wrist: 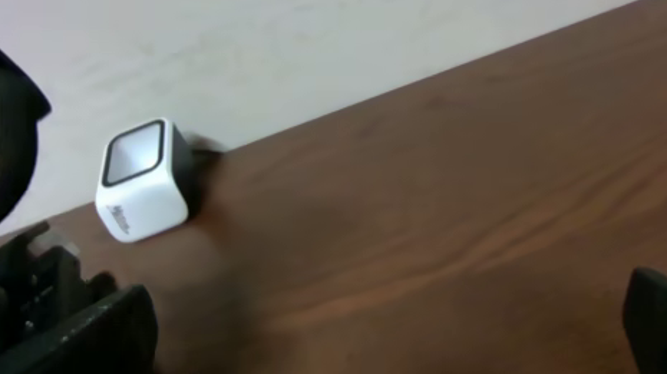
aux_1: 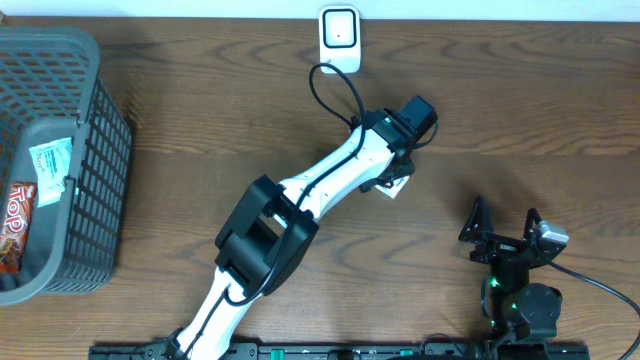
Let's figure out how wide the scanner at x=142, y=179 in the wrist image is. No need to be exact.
About 4 in.
